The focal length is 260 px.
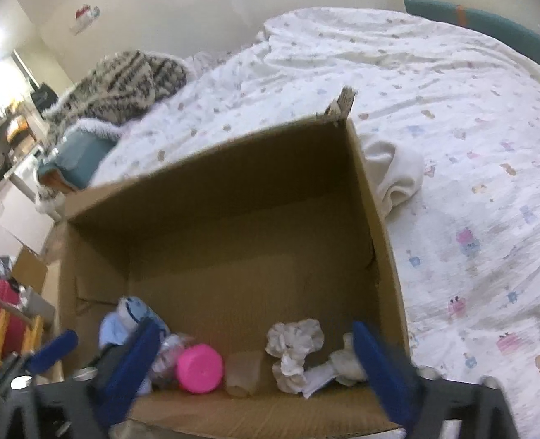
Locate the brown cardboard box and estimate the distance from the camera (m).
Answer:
(219,172), 0.190 m

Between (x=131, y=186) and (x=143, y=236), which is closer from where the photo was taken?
(x=131, y=186)

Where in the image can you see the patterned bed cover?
(488,172)

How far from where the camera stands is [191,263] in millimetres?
259

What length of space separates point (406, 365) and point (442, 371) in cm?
13.4

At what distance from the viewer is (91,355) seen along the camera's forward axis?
18.7 centimetres

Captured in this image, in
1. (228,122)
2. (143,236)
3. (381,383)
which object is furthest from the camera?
(228,122)

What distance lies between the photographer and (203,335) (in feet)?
0.73

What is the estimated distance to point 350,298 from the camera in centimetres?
20.1

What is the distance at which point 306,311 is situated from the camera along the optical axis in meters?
0.21

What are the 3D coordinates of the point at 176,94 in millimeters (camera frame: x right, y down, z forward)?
(-325, -460, 792)

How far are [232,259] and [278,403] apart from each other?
142mm

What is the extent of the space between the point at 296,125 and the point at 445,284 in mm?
193

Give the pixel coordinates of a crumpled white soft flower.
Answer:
(293,348)

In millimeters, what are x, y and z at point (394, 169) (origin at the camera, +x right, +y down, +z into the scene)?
(122, -52, 227)

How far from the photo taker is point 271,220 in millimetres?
250

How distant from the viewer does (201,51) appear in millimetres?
1227

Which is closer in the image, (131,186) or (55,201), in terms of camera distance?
(131,186)

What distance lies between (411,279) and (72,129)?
0.76m

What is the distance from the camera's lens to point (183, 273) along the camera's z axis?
10.15 inches
